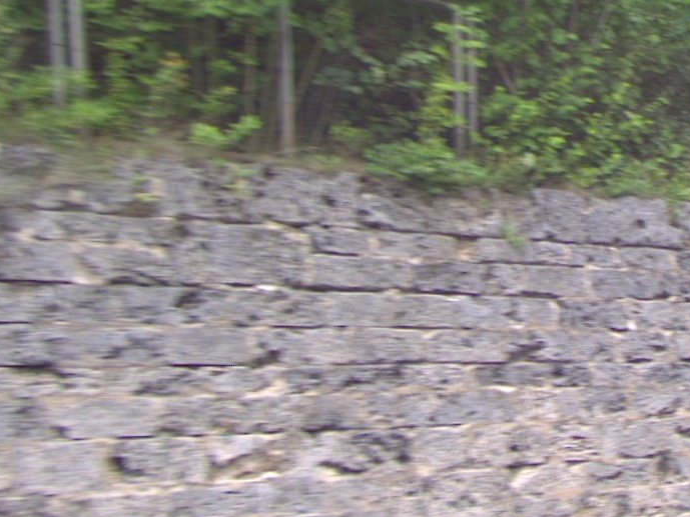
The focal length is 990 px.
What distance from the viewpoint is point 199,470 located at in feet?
18.2

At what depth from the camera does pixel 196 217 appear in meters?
5.95

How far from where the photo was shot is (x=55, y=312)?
5587 millimetres

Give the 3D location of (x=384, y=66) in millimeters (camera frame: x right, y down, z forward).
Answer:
(267, -1163, 6416)

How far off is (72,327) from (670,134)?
4639mm

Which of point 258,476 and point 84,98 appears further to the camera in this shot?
point 84,98

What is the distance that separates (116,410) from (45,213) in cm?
107

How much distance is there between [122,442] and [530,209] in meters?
2.91

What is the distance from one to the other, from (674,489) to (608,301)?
1323 millimetres

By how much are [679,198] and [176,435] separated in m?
3.91

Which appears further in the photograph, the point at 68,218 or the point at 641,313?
the point at 641,313

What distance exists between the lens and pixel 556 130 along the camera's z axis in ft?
23.1

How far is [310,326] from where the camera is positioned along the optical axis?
5.92m

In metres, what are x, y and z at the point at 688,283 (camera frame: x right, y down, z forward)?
(2.47, 0.16, 6.84)

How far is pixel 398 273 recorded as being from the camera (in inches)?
244

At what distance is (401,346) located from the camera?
6.10 meters

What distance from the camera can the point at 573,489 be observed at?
6.15m

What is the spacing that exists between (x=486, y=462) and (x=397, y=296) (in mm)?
1130

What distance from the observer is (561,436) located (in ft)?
20.4

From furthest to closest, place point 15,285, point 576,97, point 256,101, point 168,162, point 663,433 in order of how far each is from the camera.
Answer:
point 256,101
point 576,97
point 663,433
point 168,162
point 15,285

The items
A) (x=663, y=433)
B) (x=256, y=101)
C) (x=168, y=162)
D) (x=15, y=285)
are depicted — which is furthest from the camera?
(x=256, y=101)

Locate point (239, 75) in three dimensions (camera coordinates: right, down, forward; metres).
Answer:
(-0.62, -1.10, 6.64)

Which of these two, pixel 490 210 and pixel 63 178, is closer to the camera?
pixel 63 178
